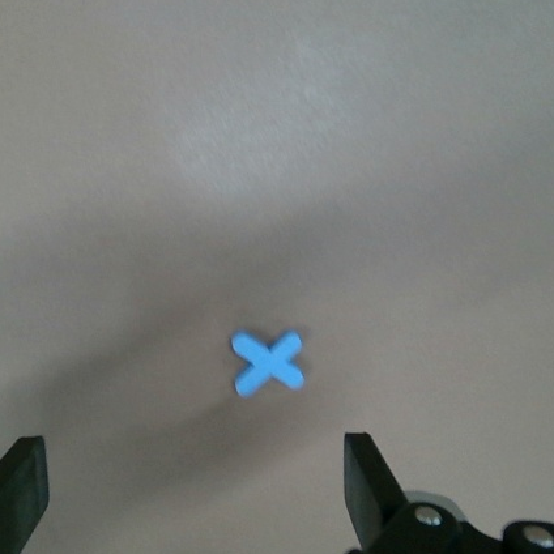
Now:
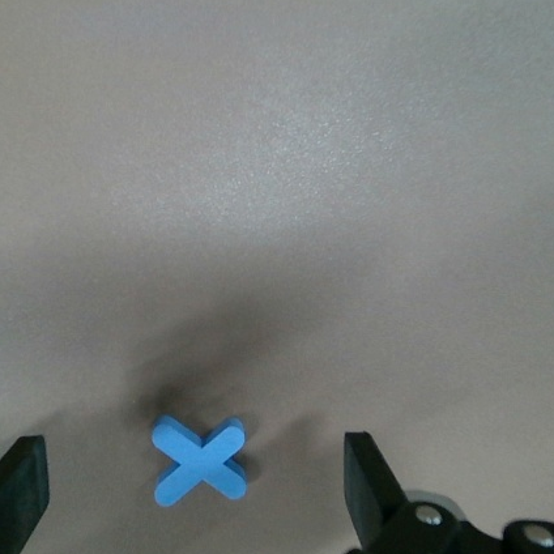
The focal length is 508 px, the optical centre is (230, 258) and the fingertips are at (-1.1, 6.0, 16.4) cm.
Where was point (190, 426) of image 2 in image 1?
[259, 336]
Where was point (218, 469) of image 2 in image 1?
[282, 367]
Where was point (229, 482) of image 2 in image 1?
[291, 376]
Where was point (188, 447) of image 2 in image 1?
[259, 351]
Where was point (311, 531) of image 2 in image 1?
[352, 410]
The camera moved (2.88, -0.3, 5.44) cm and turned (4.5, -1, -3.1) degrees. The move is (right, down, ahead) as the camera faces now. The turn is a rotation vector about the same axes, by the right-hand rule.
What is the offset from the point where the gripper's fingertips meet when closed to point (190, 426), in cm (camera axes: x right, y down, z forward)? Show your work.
Match in image 1: (259, 336)
Lens distortion: small
Without the rotation = (259, 336) rotated by (-4.5, 1, 3.1) degrees = (263, 379)
Parallax in x = 263 - 190 = 73 px
Pixels from centre = 263 - 230 = 33 px
Depth = (focal length * move right - pixels from centre * move ahead) / parallax = (508 * 2.88 - 33 * 5.44) / 73 = (1463.04 - 179.52) / 73 = 1283.52 / 73 = 17.6 cm
Right of the camera = (x - centre x) * depth / focal length = (190 - 230) * 17.6 / 508 = -1.4 cm
Down from the camera = (y - centre y) * depth / focal length = (426 - 258) * 17.6 / 508 = 5.8 cm
Offset = (right, down, depth) - fingertips = (-1.4, 5.8, 17.6) - (-1.1, 6.0, 16.4) = (-0.3, -0.2, 1.2) cm
Is that point where the fingertips would close? maybe
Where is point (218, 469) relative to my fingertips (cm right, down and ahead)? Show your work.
Match in image 1: (282, 367)
Lens distortion: small
Without the rotation = (282, 367) rotated by (-4.5, 1, 3.1) degrees = (285, 413)
Parallax in x = 285 - 218 = 67 px
Pixels from centre = 285 - 230 = 55 px
Depth = (focal length * move right - pixels from centre * move ahead) / parallax = (508 * 2.88 - 55 * 5.44) / 67 = (1463.04 - 299.2) / 67 = 1163.84 / 67 = 17.4 cm
Right of the camera = (x - centre x) * depth / focal length = (218 - 230) * 17.4 / 508 = -0.4 cm
Down from the camera = (y - centre y) * depth / focal length = (469 - 258) * 17.4 / 508 = 7.2 cm
Offset = (right, down, depth) - fingertips = (-0.4, 7.2, 17.4) - (-1.1, 6.0, 16.4) = (0.7, 1.2, 1.0) cm
Is that point where the fingertips would close? maybe
